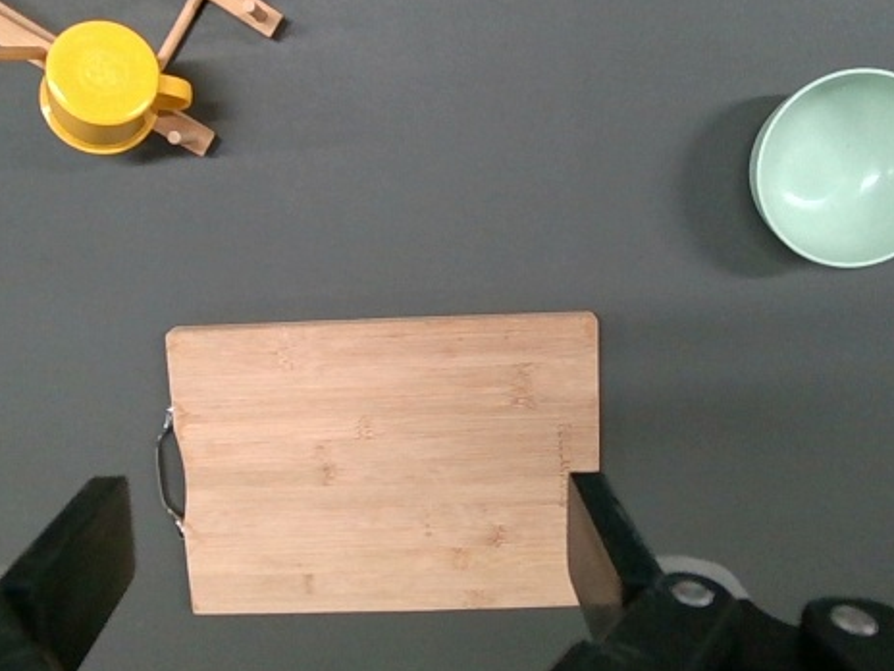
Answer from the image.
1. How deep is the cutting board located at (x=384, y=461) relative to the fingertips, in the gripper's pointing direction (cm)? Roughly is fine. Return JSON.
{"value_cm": 41}
